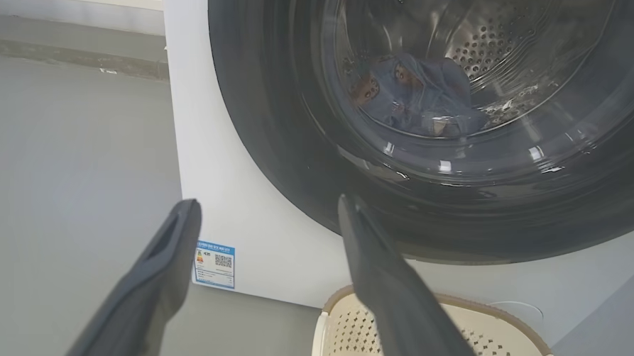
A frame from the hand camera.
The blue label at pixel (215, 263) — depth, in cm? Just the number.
53.1
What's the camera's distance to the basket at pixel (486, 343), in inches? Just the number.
19.7
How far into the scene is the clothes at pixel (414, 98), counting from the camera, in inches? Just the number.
18.6
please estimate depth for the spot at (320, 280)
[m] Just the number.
0.523
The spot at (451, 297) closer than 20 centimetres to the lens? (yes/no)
no
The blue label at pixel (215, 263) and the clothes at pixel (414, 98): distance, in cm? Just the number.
37.4
